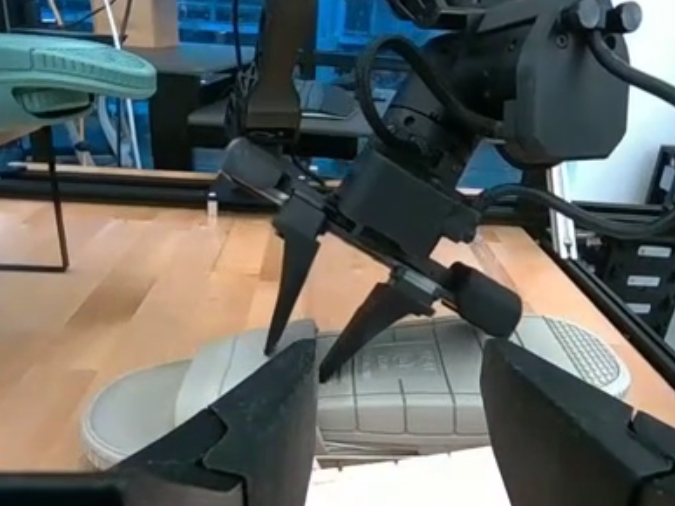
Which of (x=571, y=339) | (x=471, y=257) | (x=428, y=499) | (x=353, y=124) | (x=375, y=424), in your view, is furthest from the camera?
(x=353, y=124)

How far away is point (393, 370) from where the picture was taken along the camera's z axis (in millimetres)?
321

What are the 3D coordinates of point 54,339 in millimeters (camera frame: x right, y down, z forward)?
(-217, 67, 435)

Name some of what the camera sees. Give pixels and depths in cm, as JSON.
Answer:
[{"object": "grey slide", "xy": [361, 389], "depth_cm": 30.4}]

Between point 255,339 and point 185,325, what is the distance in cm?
14.1

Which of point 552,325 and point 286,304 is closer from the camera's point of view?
point 286,304

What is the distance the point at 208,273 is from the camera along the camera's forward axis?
568 millimetres

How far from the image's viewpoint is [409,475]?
9.43 inches

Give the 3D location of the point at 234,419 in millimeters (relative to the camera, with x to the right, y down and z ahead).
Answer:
(-13, 21, 72)

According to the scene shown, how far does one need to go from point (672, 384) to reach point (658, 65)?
292.1cm

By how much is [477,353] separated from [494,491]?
0.116 meters

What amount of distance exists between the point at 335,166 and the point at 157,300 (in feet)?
1.895

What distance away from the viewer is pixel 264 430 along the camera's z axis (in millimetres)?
69

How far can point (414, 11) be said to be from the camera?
0.306 meters

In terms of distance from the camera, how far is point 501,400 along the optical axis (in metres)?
0.092

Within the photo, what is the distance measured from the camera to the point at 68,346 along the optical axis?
428 millimetres

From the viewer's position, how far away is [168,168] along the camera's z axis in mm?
1086

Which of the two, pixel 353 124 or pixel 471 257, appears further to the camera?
pixel 353 124
